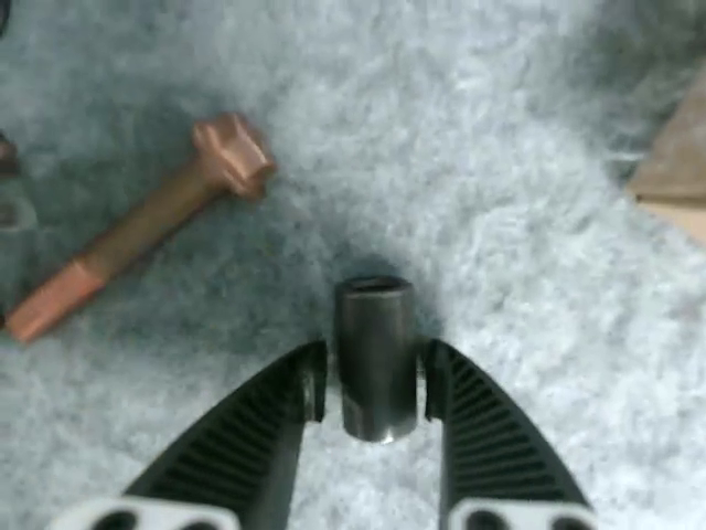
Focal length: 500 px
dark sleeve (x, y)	(375, 325)
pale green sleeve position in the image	No pale green sleeve in this image
